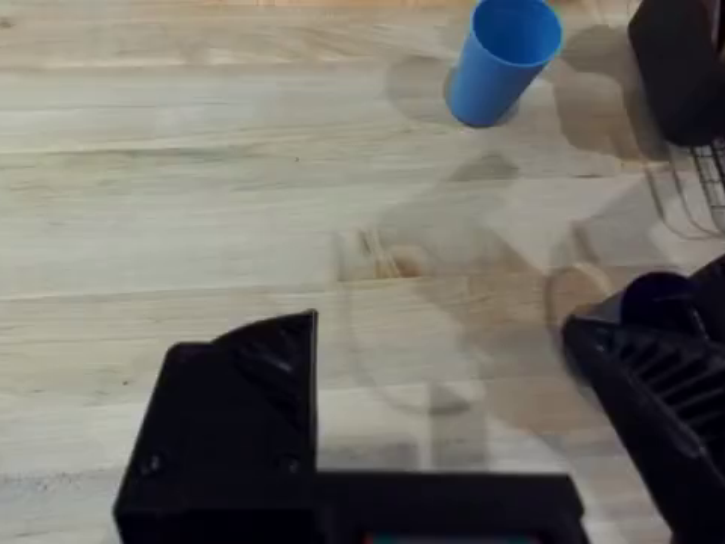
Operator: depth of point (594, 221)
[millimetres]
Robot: The camera is 529 millimetres from point (594, 221).
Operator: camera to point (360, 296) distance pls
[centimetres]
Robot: I'd say 47.7 centimetres.
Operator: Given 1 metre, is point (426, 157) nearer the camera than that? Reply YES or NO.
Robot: YES.
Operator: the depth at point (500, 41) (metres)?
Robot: Around 0.513 metres.
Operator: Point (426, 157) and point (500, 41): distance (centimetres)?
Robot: Around 12.1 centimetres, point to point.
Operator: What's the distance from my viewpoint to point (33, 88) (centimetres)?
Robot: Point (33, 88) sits about 50.1 centimetres away.
